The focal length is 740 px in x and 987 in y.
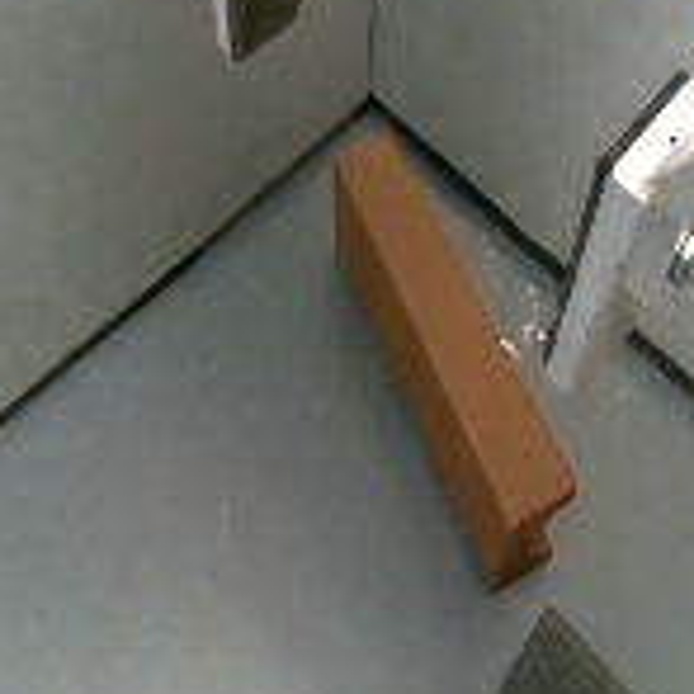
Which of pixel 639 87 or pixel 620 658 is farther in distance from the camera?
pixel 639 87

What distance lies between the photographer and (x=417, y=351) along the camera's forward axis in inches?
11.55

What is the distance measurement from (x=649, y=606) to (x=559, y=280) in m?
0.125

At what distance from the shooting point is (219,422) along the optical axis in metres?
0.325

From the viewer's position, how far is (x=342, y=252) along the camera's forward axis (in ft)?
1.173

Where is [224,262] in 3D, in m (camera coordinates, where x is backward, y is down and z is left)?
(-0.364, -0.032, 0.060)

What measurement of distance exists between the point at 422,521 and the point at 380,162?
0.118m

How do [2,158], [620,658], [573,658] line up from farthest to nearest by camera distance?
[2,158] > [620,658] > [573,658]

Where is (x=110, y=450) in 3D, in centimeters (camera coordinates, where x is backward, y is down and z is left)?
(-31.9, 3.3, 10.1)

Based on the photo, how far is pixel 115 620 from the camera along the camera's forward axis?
0.287 metres

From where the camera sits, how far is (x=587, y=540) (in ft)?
0.984

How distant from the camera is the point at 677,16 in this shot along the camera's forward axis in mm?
324

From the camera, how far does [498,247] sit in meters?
0.368

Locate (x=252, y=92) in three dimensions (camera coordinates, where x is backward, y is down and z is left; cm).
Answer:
(-36.9, -9.6, 4.7)

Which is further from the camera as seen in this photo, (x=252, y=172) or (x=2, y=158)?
(x=252, y=172)

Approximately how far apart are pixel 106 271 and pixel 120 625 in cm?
12.0

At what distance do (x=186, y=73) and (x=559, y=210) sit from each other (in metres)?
0.185

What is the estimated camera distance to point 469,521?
289mm

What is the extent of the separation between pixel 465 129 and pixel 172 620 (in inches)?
8.86

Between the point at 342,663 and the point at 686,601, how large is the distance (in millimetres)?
135

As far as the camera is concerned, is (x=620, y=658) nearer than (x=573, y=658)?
No

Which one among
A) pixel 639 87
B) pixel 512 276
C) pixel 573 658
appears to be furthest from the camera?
pixel 512 276

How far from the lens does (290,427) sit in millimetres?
324
